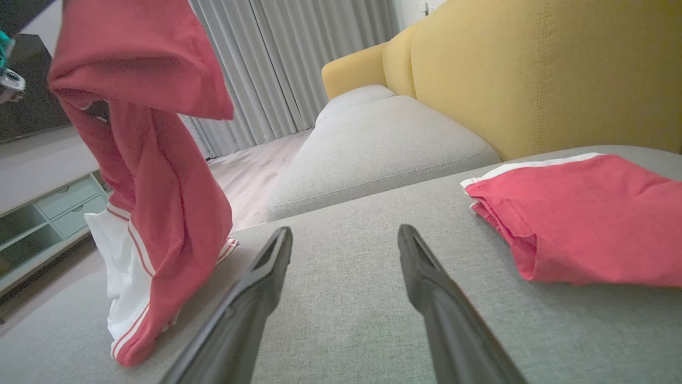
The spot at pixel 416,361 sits 0.17 metres from the camera.
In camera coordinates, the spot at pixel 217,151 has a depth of 3.79 metres.
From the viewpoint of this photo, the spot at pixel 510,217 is 0.20 metres away.
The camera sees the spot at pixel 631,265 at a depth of 0.15 metres.
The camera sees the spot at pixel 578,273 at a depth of 0.16 metres.
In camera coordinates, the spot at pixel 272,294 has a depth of 0.08 metres.
